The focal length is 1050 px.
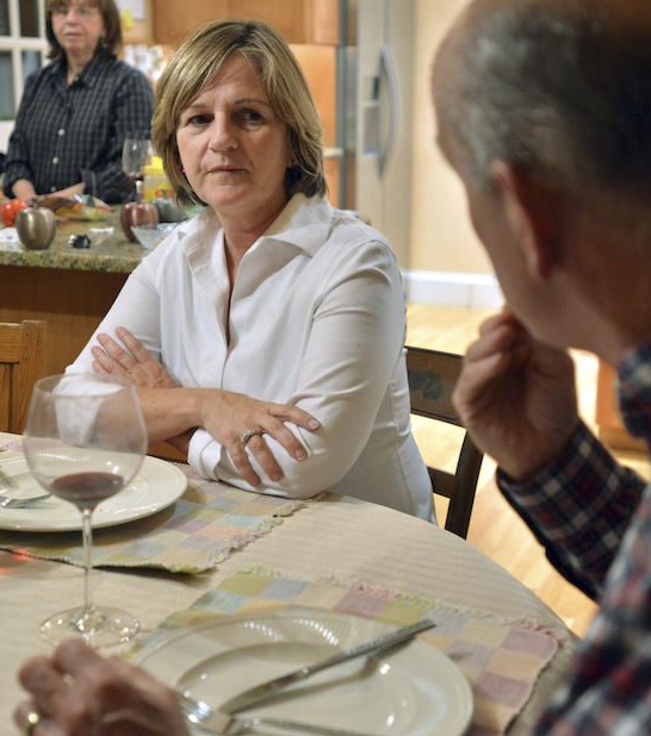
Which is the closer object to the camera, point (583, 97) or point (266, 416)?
point (583, 97)

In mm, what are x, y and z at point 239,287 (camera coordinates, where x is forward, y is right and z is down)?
(1815, -149, -139)

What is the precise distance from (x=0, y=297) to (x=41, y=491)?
193 cm

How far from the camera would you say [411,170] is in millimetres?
6648

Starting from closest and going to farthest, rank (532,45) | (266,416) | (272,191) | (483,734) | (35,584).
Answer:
(532,45) → (483,734) → (35,584) → (266,416) → (272,191)

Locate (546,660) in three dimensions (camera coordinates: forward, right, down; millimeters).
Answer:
(983, 207, 275)

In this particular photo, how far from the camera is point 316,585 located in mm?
1143

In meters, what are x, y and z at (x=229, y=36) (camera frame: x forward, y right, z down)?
(1.79, -0.16, -0.56)

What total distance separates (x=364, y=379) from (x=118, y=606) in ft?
2.01

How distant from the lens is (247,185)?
71.4 inches

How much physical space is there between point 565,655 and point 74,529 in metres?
0.59

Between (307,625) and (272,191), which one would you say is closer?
(307,625)

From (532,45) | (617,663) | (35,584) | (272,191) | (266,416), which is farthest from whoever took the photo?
(272,191)

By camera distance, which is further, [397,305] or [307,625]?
[397,305]

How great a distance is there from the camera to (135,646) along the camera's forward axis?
1014mm

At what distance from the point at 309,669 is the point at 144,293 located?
1151mm

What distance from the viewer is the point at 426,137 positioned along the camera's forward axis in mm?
6532

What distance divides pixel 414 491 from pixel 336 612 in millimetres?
741

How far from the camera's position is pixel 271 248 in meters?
1.79

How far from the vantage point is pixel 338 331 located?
1629 mm

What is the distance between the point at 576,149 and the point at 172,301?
1309 mm

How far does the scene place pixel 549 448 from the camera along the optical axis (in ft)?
3.57

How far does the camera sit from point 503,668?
97 centimetres
